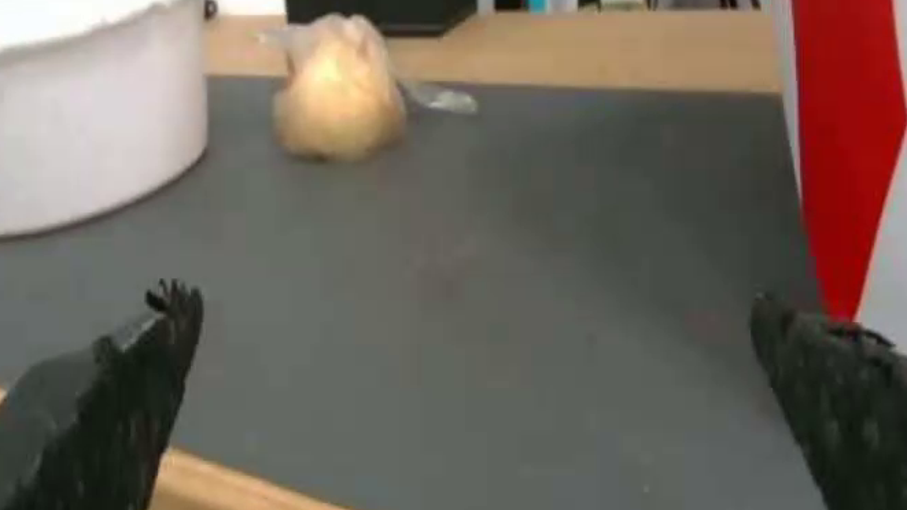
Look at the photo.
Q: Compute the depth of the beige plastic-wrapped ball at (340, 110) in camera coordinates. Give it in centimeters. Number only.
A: 44.9
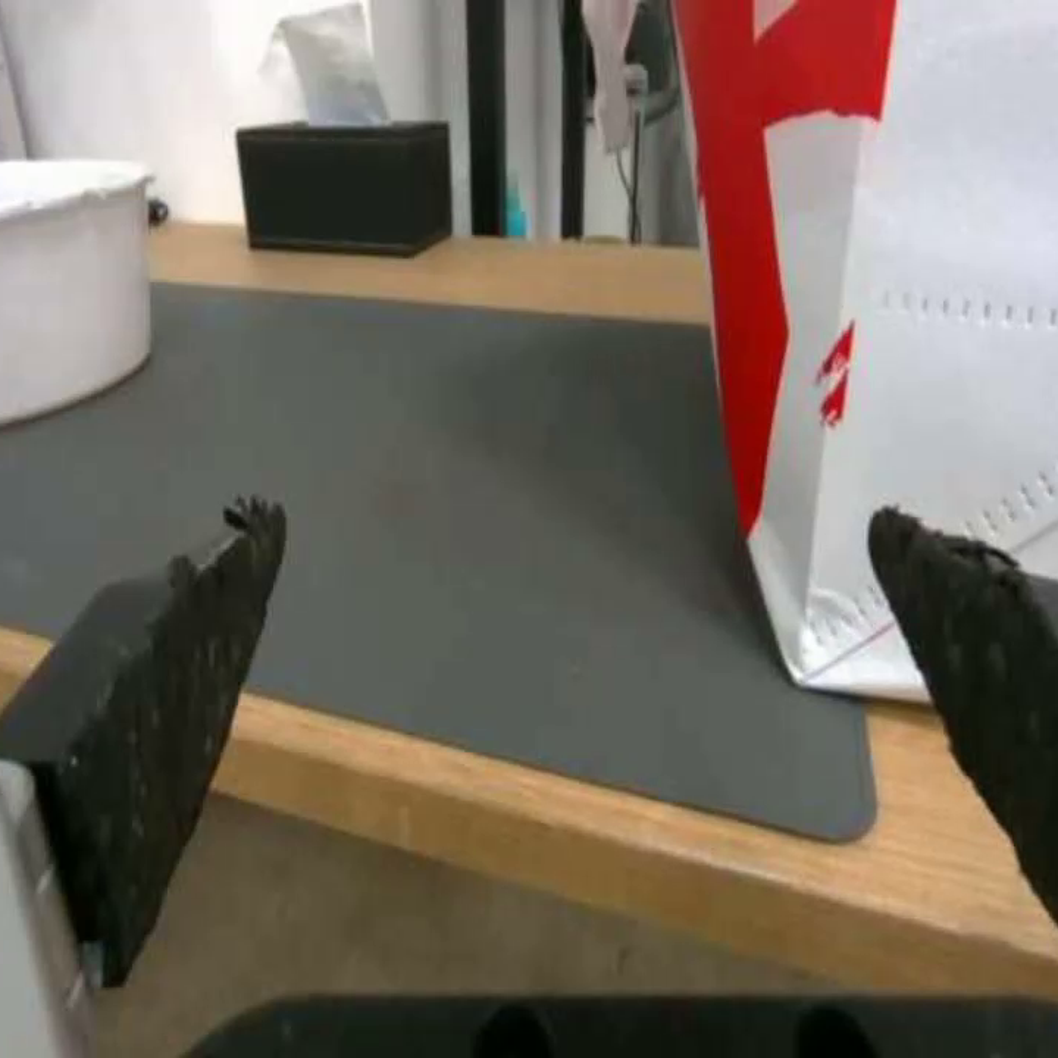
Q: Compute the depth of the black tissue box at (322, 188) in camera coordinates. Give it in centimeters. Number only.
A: 76.0
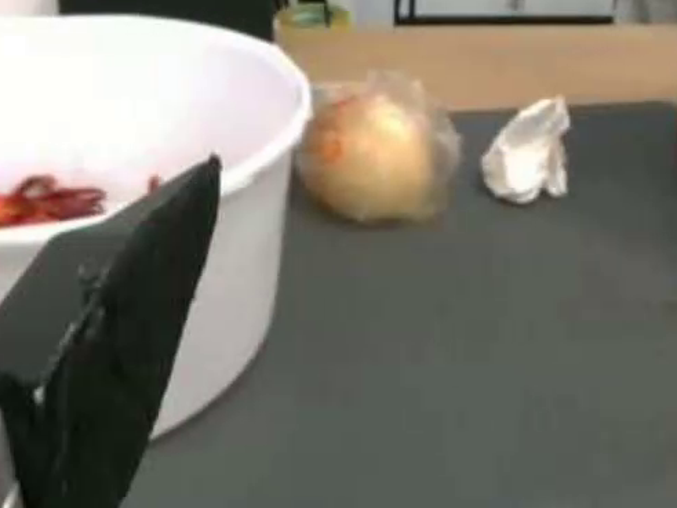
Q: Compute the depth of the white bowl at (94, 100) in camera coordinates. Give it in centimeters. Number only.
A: 40.7
